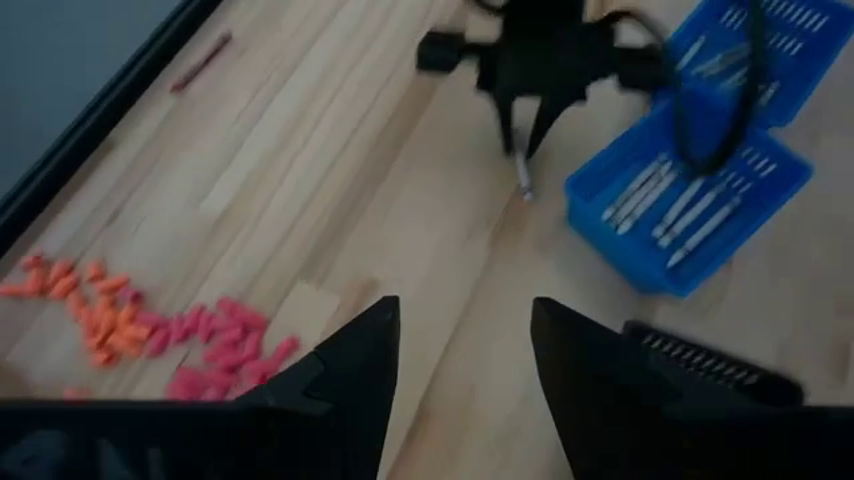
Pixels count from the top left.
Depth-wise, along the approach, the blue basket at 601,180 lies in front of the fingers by 25.8 cm.
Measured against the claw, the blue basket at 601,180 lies right.
